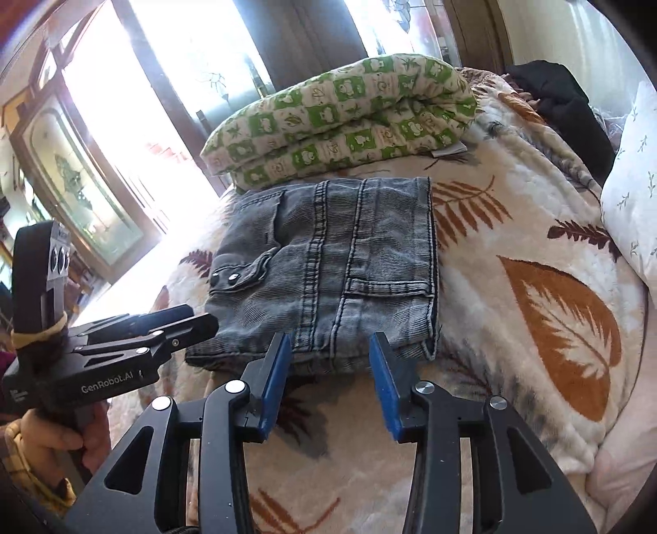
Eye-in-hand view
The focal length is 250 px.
1. At what distance from the camera does the spot at (236, 134) appear (centimeters)?
33.1 centimeters.
2. The spot at (117, 275) or the spot at (171, 402): which one is farther away from the camera?
The spot at (117, 275).
3. Checking: how far is the spot at (244, 191) from my camera right now (centimeters)?
43.9 centimeters.
4. which one is more distant the spot at (427, 480) or the spot at (317, 201)
The spot at (317, 201).
5. How far back from the lens is the spot at (520, 248) (centimeters)?
19.3 centimeters.
6. Could you tell me how far apart the spot at (427, 480) and the spot at (244, 191) really are (centimeters)?
48.1 centimeters.
